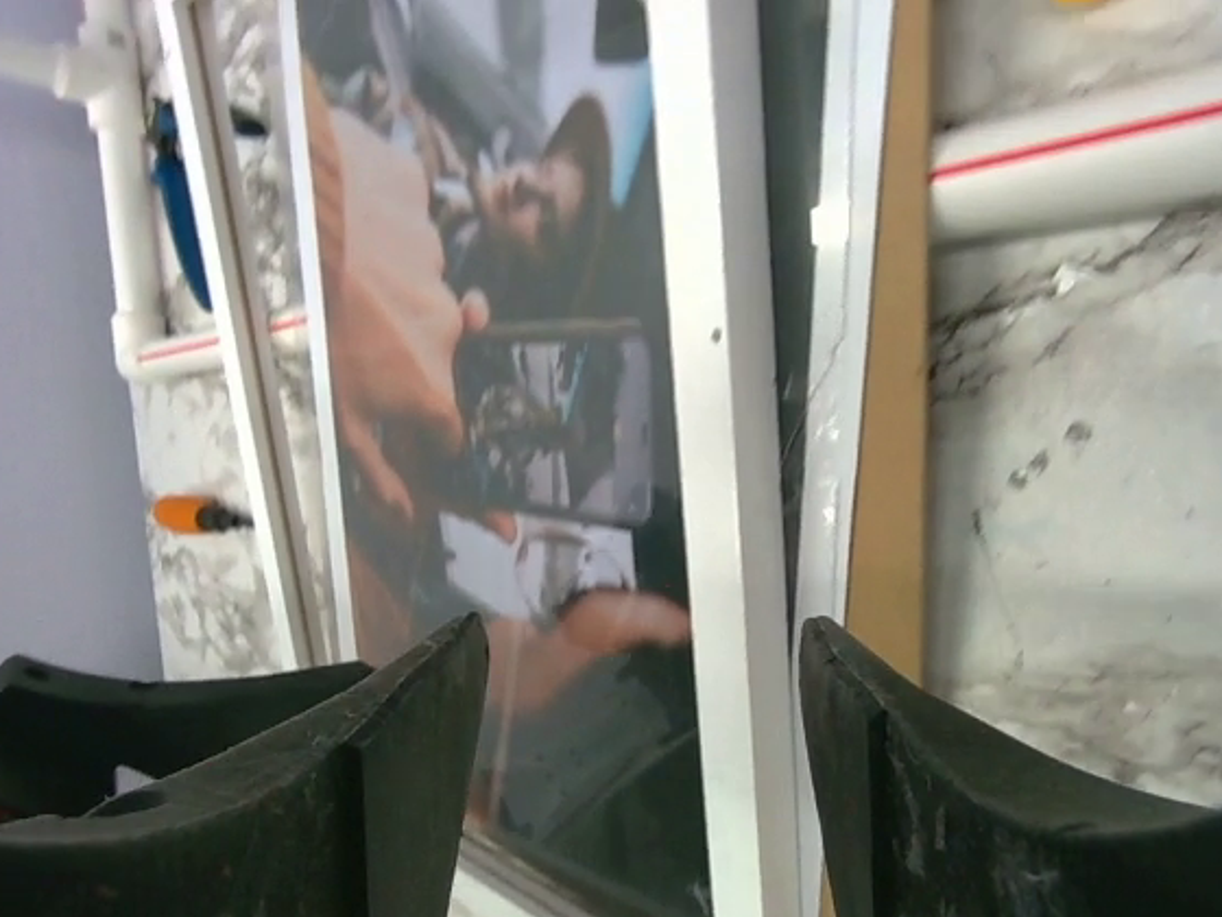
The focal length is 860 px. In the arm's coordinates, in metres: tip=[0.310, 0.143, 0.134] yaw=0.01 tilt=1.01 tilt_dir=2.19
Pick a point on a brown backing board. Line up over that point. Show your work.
Brown backing board: at (891, 479)
Going straight down, the gripper lands at: (918, 566)
Gap right in the image ≈ -0.005 m
Gap up in the image ≈ 0.023 m
Image right, in the arm's axes = (cos(yaw), sin(yaw)) = (cos(0.01), sin(0.01)) = (1.000, 0.010)
Image up, in the arm's axes = (-sin(yaw), cos(yaw)) = (-0.010, 1.000)
Move = gap right · image right + gap up · image up = -0.005 · (1.000, 0.010) + 0.023 · (-0.010, 1.000) = (-0.005, 0.023) m
Target = tip + move = (0.310, 0.143) + (-0.005, 0.023) = (0.305, 0.166) m
Length of the move = √((-0.005)² + 0.023²) = 0.024 m
Already lined up (within 0.02 m)? 0.024 ≥ 0.02, so no
